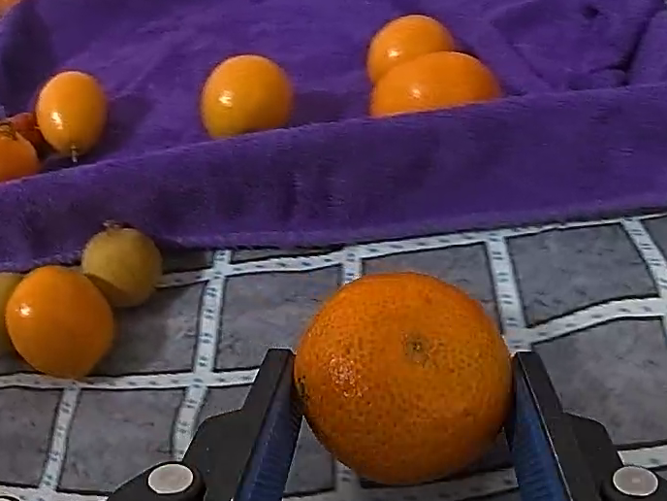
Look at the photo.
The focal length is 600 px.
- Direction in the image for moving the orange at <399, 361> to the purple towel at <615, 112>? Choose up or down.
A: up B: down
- A
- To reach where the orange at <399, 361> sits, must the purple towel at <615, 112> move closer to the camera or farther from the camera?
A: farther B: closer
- B
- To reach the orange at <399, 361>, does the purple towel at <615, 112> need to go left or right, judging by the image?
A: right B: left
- B
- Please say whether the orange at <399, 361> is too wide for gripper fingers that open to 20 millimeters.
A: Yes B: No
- A
